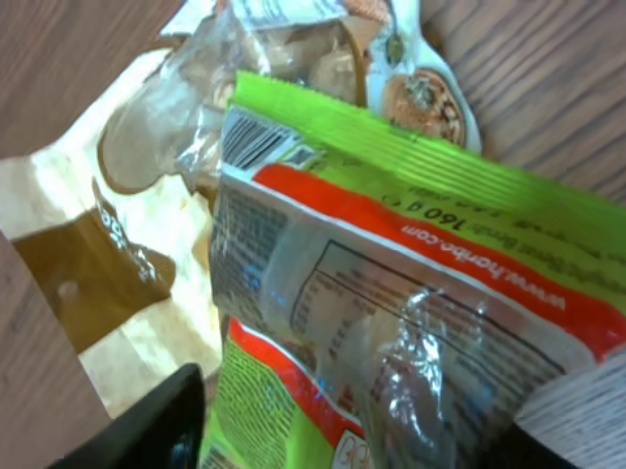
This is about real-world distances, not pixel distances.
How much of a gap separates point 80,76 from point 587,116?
0.260 meters

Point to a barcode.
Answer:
[256, 137]

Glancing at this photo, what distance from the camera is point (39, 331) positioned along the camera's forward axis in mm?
291

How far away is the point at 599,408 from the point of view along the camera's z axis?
17.1 cm

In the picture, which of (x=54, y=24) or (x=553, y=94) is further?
(x=54, y=24)

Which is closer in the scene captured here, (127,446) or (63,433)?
(127,446)

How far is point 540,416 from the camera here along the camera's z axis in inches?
7.04

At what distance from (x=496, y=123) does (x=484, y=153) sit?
13 mm

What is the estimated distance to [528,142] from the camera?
167 mm

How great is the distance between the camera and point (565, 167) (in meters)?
0.164

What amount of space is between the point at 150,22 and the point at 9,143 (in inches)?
5.33

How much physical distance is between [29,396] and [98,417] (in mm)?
67

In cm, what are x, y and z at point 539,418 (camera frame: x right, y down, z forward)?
(9.6, 7.8, 17.9)

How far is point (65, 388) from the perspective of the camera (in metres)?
0.289

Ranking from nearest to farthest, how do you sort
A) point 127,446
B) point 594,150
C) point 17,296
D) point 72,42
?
point 127,446 < point 594,150 < point 72,42 < point 17,296

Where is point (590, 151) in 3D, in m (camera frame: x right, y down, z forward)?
(0.106, -0.032, 0.160)

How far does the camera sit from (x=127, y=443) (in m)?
0.061

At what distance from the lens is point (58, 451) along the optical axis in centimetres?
30.3
